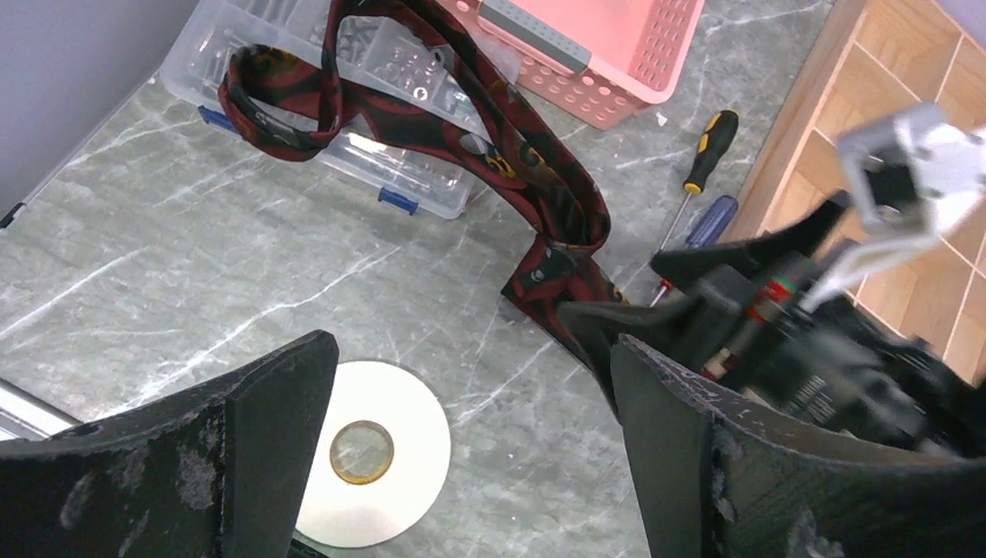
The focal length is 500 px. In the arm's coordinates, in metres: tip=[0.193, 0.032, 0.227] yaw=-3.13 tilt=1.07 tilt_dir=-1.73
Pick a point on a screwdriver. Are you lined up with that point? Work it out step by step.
Screwdriver: pixel (720, 212)
Going straight down, the gripper lands at: (389, 351)
Offset right in the image ≈ 0.270 m
Offset up in the image ≈ 0.123 m
Image right, in the arm's axes = (cos(yaw), sin(yaw)) = (cos(-3.13), sin(-3.13)) = (-1.000, -0.012)
Image up, in the arm's axes = (-sin(yaw), cos(yaw)) = (0.012, -1.000)
Move = offset right × image right + offset up × image up = 0.270 × (-1.000, -0.012) + 0.123 × (0.012, -1.000) = (-0.269, -0.126) m
New position = tip + move = (0.193, 0.032) + (-0.269, -0.126) = (-0.076, -0.094) m
Distance to move = √((-0.269)² + (-0.126)²) = 0.297 m
Lined up (within 0.02 m)? 0.297 ≥ 0.02, so no
